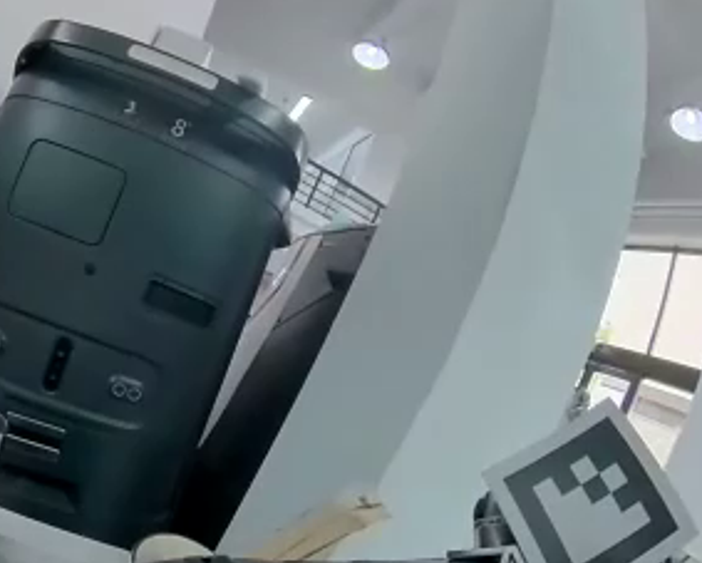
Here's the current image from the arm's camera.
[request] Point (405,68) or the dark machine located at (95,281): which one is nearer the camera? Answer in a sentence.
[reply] Measured from the camera, the closer of point (405,68) and the dark machine located at (95,281) is the dark machine located at (95,281).
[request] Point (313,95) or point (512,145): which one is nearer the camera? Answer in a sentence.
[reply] Measured from the camera, the closer of point (313,95) and point (512,145) is point (512,145).
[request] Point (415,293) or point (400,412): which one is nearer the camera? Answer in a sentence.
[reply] Measured from the camera, the closer of point (415,293) and point (400,412) is point (400,412).
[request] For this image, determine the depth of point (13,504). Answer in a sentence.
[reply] Measured from the camera, point (13,504) is 36 cm away.
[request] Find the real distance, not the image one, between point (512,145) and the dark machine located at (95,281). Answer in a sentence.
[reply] The segment joining point (512,145) and the dark machine located at (95,281) has a length of 54 cm.
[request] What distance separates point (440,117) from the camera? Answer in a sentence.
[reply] The distance from the camera to point (440,117) is 57 cm.
